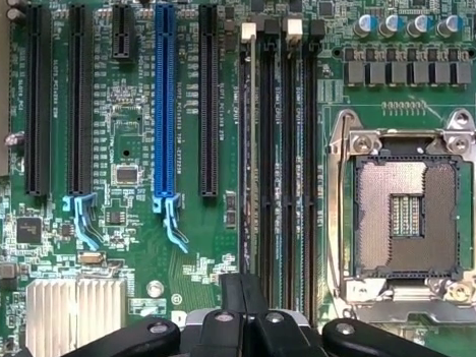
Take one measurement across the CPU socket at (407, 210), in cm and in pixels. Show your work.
True size ≈ 8.4 cm
Opposite edges: (407, 129), (407, 309)
Size in pixels = 309 − 129 = 180 px
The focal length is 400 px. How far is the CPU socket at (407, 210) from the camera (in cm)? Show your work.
Depth = focal length × true size / size in pixels = 400 × 8.4 / 180 = 18.7 cm
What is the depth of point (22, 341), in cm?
19.2
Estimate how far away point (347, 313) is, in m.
0.188
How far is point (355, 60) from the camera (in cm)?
19.5
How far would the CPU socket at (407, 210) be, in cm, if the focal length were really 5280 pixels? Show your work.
Depth = focal length × true size / size in pixels = 5280 × 8.4 / 180 = 246.4 cm
